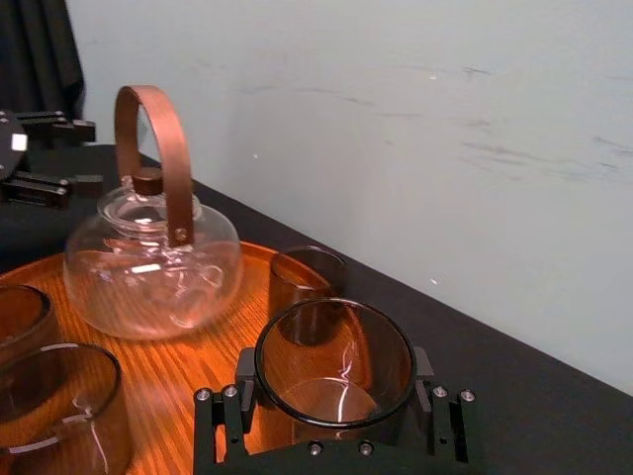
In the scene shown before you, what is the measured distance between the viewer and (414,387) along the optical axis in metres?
0.160

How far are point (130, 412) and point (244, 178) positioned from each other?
39.3cm

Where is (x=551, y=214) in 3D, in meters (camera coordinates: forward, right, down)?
(0.326, 0.196, -0.025)

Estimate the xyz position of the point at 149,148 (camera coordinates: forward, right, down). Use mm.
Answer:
(747, -326, -183)

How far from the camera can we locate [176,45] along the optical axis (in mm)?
602

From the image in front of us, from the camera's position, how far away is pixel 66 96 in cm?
84.9

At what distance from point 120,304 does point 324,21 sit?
13.77 inches

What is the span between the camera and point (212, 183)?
0.645 metres

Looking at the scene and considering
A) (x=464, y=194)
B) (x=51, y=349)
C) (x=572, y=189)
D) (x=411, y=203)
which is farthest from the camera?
(x=411, y=203)

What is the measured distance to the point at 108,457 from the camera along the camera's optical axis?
7.74 inches

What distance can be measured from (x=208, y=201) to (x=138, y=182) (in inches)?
11.56

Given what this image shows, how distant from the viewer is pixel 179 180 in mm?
258

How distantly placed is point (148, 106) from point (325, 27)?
0.818ft

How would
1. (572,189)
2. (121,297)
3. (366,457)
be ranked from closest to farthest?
(366,457), (121,297), (572,189)

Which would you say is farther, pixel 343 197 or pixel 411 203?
pixel 343 197

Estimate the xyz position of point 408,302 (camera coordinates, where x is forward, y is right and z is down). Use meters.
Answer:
(0.402, 0.093, 0.061)

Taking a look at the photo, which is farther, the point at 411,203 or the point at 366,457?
the point at 411,203

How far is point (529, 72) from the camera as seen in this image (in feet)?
1.011

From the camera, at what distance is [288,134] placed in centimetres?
50.0

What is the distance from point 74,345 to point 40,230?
0.316 metres

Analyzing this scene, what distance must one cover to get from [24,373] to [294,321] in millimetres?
154

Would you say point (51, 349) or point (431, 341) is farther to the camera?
point (431, 341)

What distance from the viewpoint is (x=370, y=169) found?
17.05 inches
